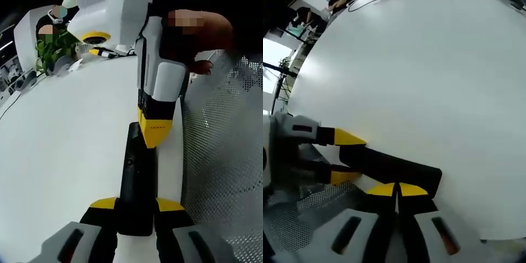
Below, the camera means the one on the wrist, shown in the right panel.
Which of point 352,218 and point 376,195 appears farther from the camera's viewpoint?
point 376,195

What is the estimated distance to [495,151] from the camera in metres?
0.10

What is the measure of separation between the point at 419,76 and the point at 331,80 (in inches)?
8.36

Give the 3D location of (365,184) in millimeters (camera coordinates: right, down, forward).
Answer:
(-45, 82, 162)

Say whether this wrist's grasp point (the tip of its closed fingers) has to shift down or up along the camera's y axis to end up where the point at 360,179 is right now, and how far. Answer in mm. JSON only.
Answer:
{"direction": "down", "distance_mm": 21}

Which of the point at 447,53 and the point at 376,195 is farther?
the point at 447,53

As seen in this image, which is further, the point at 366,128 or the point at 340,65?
the point at 340,65

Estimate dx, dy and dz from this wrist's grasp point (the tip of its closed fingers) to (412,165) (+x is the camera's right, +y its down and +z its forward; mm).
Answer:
(5, -17, 1)

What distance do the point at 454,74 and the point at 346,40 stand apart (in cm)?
32.4

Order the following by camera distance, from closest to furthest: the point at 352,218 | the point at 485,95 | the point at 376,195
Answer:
the point at 352,218 < the point at 376,195 < the point at 485,95

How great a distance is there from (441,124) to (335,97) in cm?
20.6

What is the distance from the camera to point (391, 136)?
0.490 ft

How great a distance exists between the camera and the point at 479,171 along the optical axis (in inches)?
3.98

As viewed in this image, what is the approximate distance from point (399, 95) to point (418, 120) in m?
0.04

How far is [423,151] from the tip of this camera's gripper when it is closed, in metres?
0.04

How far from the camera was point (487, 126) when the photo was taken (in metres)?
0.10

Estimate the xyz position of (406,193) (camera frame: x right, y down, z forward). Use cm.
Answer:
(1.0, 5.2, 8.7)

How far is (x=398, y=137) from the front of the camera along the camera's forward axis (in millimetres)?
145

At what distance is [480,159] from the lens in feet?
0.34

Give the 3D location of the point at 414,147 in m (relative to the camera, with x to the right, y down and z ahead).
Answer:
(0.024, 0.019, 0.136)

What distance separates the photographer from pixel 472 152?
0.352 feet

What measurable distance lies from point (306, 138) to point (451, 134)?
0.17 metres

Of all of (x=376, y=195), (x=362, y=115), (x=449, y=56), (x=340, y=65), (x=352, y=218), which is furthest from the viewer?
(x=340, y=65)

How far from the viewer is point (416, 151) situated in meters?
0.14

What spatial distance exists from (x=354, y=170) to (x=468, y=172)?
0.15 m

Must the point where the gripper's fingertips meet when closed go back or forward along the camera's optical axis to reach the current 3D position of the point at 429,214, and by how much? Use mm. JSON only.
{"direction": "back", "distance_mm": 71}

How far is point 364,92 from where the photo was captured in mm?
177
